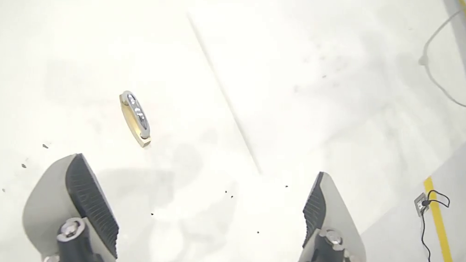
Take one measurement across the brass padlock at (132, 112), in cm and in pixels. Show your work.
True size: about 5.2 cm
Edges: (123, 92), (148, 145)
Size in the image = sqrt((148 - 123)^2 + (145 - 92)^2) = 59 px
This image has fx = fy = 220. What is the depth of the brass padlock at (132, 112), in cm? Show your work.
Distance from the camera = focal length * true size / size in the image = 220 * 5.2 / 59 = 19.4 cm
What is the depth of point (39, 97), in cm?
18.8
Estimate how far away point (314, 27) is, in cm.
28.9
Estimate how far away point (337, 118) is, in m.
0.300
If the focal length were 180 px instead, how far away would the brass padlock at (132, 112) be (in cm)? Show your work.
Distance from the camera = focal length * true size / size in the image = 180 * 5.2 / 59 = 15.9 cm
